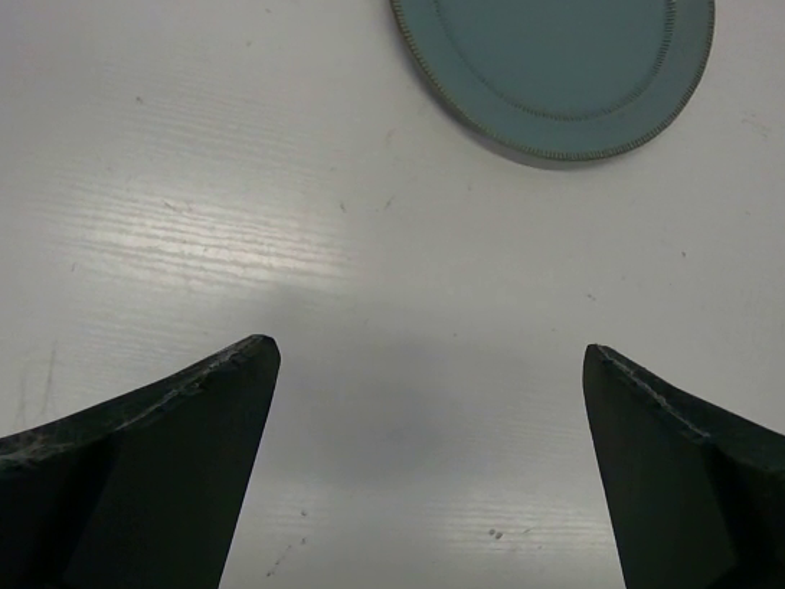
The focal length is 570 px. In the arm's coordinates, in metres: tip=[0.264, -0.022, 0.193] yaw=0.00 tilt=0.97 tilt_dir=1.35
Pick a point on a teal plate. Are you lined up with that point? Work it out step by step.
Teal plate: pixel (562, 46)
Spot straight below the gripper: (344, 334)
Offset right in the picture: about 0.126 m
Offset up in the picture: about 0.176 m
Picture right, in the arm's axes = (cos(yaw), sin(yaw)) = (cos(0.00), sin(0.00)) = (1.000, 0.000)
Picture up, in the arm's axes = (-sin(yaw), cos(yaw)) = (0.000, 1.000)
Move = offset right * picture right + offset up * picture up = 0.126 * (1.000, 0.000) + 0.176 * (0.000, 1.000) = (0.126, 0.176) m
Goal = tip + move = (0.264, -0.022) + (0.126, 0.176) = (0.390, 0.154) m
Length of the move = sqrt(0.126^2 + 0.176^2) = 0.216 m
Lined up (within 0.02 m)? 0.216 >= 0.02, so no
